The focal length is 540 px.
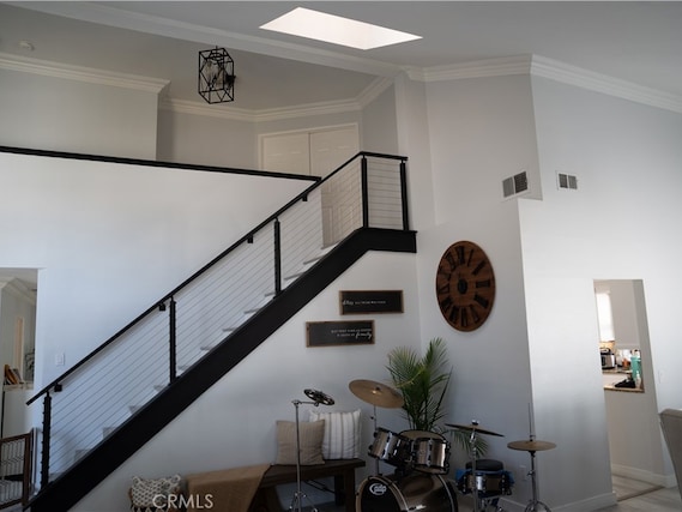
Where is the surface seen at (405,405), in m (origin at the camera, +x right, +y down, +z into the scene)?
(0.65, 1.51, 5.43)

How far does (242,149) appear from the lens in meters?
8.45

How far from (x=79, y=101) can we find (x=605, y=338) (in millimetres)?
8695

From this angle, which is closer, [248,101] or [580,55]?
[580,55]

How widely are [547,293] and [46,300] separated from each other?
509cm

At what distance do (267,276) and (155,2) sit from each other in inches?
126

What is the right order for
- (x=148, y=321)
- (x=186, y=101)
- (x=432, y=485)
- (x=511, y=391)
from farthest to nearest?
(x=186, y=101) → (x=148, y=321) → (x=511, y=391) → (x=432, y=485)

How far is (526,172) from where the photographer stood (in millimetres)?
5462

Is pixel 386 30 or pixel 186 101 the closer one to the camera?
pixel 386 30

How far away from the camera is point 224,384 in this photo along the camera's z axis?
512cm

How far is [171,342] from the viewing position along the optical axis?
4.98m

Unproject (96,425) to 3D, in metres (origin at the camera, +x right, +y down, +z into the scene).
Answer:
(-2.59, 1.79, 5.74)

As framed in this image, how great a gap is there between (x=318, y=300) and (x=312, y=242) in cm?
148

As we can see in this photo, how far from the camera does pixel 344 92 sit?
8.01 meters

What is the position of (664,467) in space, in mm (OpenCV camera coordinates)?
(3341, 2177, 5556)

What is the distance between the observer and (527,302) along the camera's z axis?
4.93 metres

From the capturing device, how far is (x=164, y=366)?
607 centimetres

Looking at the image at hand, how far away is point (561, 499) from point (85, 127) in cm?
686

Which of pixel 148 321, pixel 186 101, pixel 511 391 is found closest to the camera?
pixel 511 391

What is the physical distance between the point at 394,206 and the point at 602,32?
122 inches

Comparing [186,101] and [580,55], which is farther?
[186,101]

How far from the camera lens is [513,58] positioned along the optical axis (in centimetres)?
566

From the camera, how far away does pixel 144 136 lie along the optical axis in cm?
729
